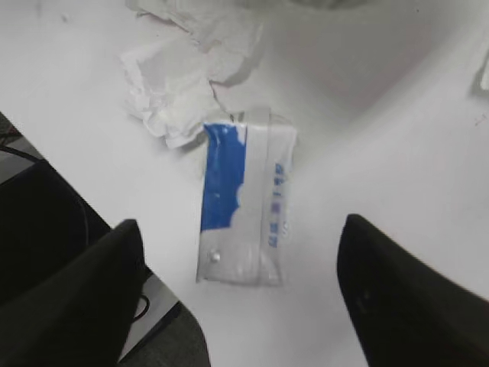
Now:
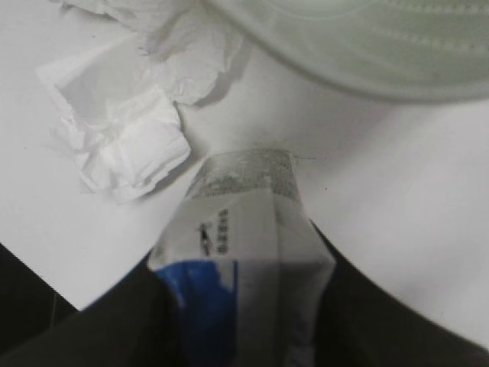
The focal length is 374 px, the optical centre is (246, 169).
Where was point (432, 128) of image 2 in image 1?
[391, 105]
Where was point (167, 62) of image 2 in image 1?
[209, 53]
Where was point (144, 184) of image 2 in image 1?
[188, 135]
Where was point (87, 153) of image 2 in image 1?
[150, 111]
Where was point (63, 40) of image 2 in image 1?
[135, 38]
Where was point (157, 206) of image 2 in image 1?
[192, 159]
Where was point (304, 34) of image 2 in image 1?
[302, 38]
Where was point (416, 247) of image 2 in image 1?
[381, 193]
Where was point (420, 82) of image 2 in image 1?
[382, 73]
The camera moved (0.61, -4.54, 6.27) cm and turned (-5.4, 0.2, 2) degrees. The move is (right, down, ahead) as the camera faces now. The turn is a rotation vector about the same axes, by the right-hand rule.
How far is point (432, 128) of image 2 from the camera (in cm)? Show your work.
Match in image 1: (391, 105)
Lens distortion: small
Corrected for the turn = (391, 105) rotated by (5.4, -0.2, -2) degrees = (390, 63)
Parallax in y = 63 - 128 = -65 px
Pixels from centre = 63 - 169 = -106 px
Depth = (focal length · move down - pixels from centre · move ahead) / parallax = (374 · (-4.54) - (-106) · 6.27) / (-65) = (-1697.96 - (-664.62)) / (-65) = -1033.34 / (-65) = 15.9 cm
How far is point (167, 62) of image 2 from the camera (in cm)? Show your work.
Match in image 1: (209, 53)
Lens distortion: small
Corrected for the turn = (209, 53) rotated by (5.4, -0.2, -2) degrees = (202, 14)
Parallax in y = 14 - 62 = -48 px
Pixels from centre = 14 - 169 = -155 px
Depth = (focal length · move down - pixels from centre · move ahead) / parallax = (374 · (-4.54) - (-155) · 6.27) / (-48) = (-1697.96 - (-971.85)) / (-48) = -726.11 / (-48) = 15.1 cm
